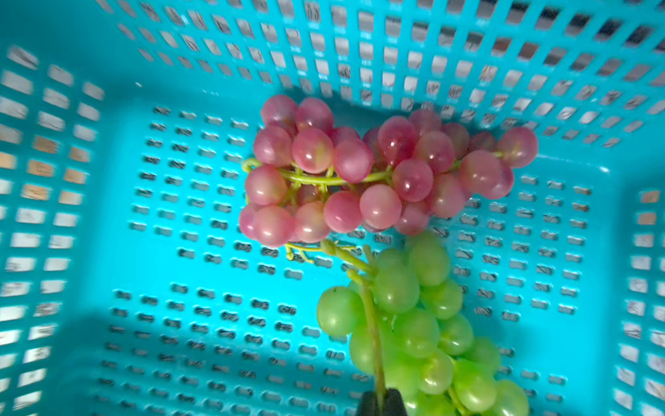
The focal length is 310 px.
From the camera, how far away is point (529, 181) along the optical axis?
6.61 inches

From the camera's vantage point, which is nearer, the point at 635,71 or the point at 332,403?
the point at 635,71

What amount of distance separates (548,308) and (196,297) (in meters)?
0.195

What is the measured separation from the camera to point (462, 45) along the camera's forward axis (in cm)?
12.3

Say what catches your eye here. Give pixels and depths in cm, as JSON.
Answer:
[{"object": "teal basket", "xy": [46, 249], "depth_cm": 17.6}]

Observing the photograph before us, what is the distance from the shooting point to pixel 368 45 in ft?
0.466

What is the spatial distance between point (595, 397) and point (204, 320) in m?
0.215

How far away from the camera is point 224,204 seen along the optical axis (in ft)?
0.617

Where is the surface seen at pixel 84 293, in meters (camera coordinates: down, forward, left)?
(0.045, 0.191, 0.135)

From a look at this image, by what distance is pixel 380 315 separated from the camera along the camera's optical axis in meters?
0.134

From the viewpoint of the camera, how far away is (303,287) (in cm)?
17.6

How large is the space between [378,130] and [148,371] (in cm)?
17.5

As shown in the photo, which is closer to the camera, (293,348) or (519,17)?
(519,17)

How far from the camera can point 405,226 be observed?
151 mm

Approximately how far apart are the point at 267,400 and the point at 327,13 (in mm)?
178

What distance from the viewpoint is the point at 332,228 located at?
0.481 feet

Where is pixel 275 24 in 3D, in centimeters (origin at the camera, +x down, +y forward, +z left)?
(-7.0, 14.0, 2.3)
